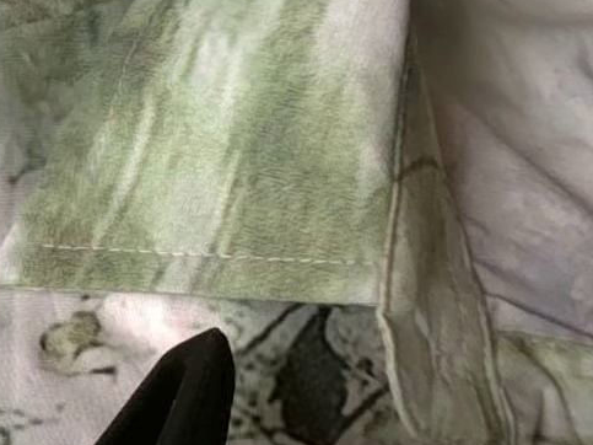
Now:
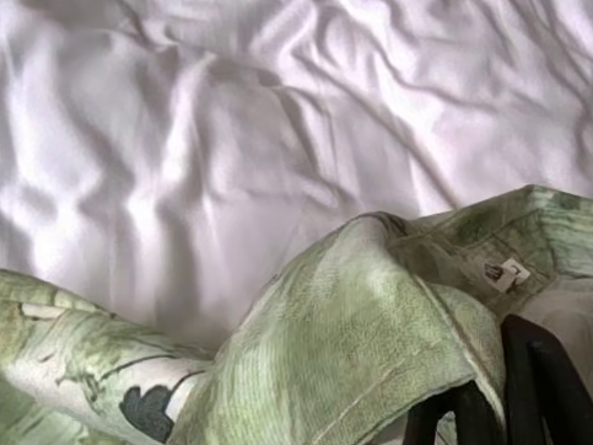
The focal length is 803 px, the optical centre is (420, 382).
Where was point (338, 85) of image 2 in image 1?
out of view
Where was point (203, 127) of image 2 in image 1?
out of view
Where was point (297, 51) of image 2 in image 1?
out of view
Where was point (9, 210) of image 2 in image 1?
out of view
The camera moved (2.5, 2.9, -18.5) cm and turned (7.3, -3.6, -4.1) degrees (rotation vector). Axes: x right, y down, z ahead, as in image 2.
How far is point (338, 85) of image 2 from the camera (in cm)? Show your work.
Match in image 1: out of view, so can't triangulate
Depth ≈ 39.5 cm
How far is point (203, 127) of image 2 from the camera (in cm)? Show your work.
Match in image 1: out of view, so can't triangulate
Depth ≈ 35.4 cm
